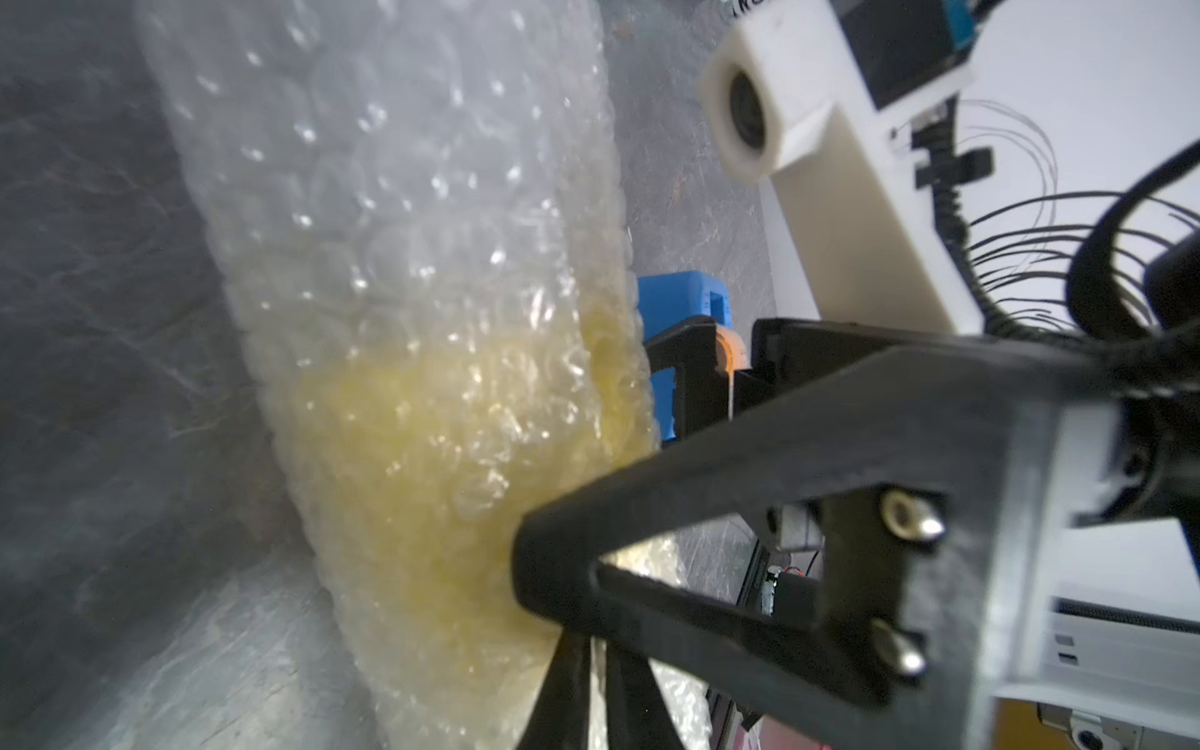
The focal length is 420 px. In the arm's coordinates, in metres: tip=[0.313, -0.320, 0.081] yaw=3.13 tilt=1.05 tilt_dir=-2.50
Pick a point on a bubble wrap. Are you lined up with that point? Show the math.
Bubble wrap: at (402, 167)
Going straight down, the gripper lands at: (596, 615)
Offset right in the image: about -0.051 m
Offset up in the image: about 0.074 m
Image right, in the arm's axes = (cos(yaw), sin(yaw)) = (cos(3.13), sin(3.13)) = (-1.000, 0.012)
Image up, in the arm's axes = (-sin(yaw), cos(yaw)) = (-0.012, -1.000)
Move = offset right * image right + offset up * image up = -0.051 * (-1.000, 0.012) + 0.074 * (-0.012, -1.000) = (0.050, -0.075) m
New position = tip + move = (0.313, -0.320) + (0.050, -0.075) = (0.363, -0.395) m
Length of the move = sqrt(0.050^2 + (-0.075)^2) = 0.090 m
Lined up (within 0.02 m)? 0.090 >= 0.02, so no
